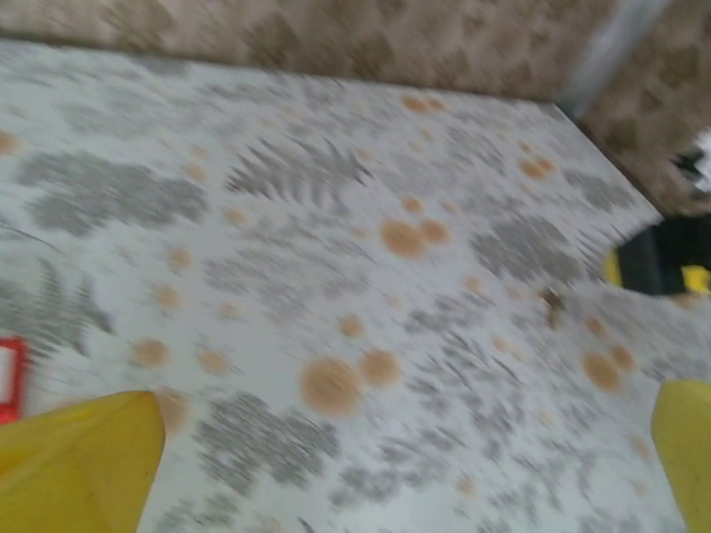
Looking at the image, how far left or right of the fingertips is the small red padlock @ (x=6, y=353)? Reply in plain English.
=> 21.1 cm to the left, approximately.
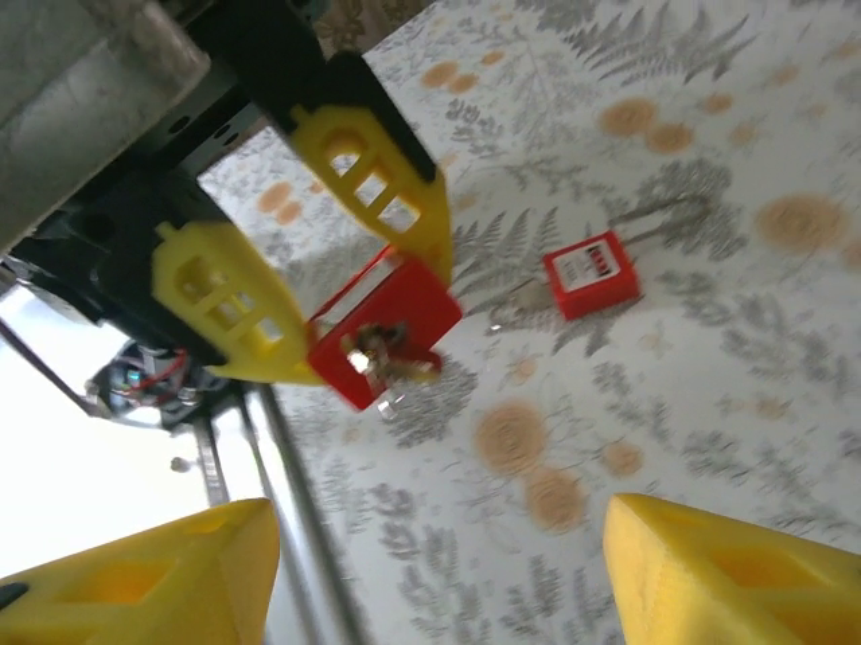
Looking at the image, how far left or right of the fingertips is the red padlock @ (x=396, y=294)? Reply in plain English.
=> 1.0 cm to the left, approximately.
